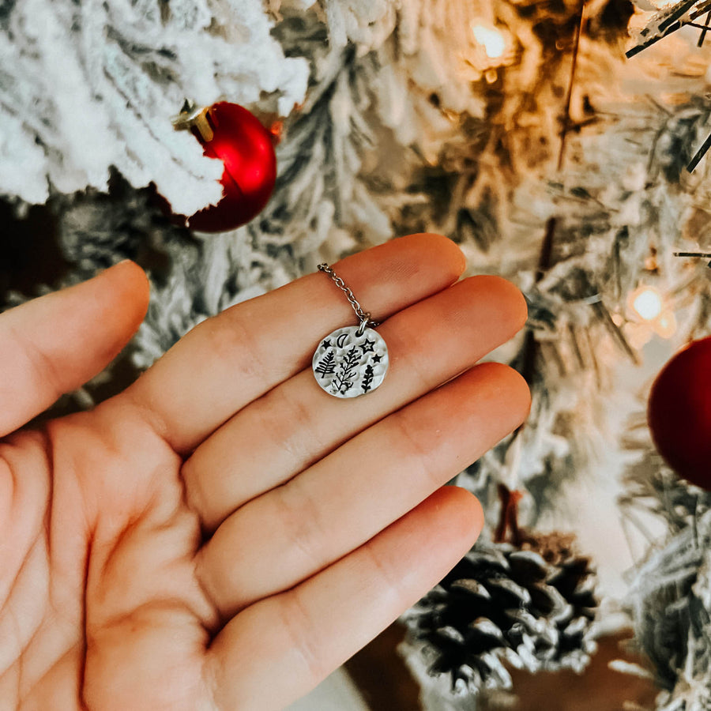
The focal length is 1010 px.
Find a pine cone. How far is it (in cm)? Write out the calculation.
Location: (509, 612)
Edges: (424, 645), (593, 579)
Apparent size = √((593 − 424)² + (645 − 579)²) = 181 px
Physical size ≈ 5.0 cm
Depth = focal length × physical size ÷ apparent size = 1010 × 5.0 ÷ 181 = 27.9 cm
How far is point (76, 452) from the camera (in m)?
0.26
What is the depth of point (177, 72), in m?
0.24
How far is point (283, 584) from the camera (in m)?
0.24
